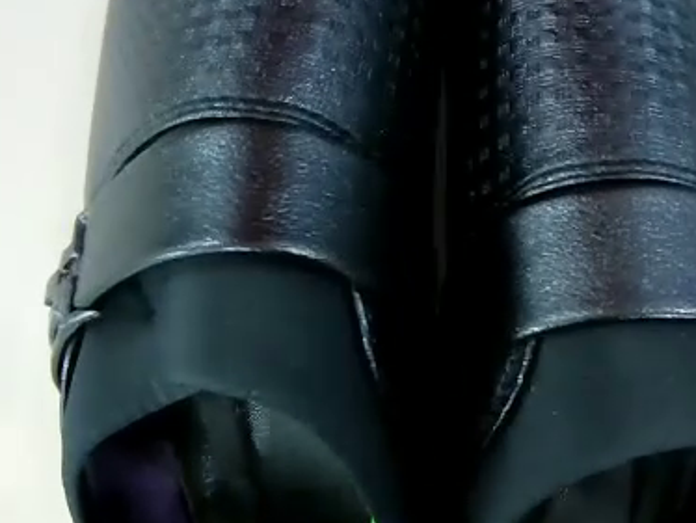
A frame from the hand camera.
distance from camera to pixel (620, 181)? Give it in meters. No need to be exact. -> 0.10 meters
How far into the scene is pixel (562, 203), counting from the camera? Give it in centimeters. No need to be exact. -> 10 centimeters
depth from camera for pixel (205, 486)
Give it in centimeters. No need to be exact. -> 13 centimeters
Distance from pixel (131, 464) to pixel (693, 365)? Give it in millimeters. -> 96 millimeters
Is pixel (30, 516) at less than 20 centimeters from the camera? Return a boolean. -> false
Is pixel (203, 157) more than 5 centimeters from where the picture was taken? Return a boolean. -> true
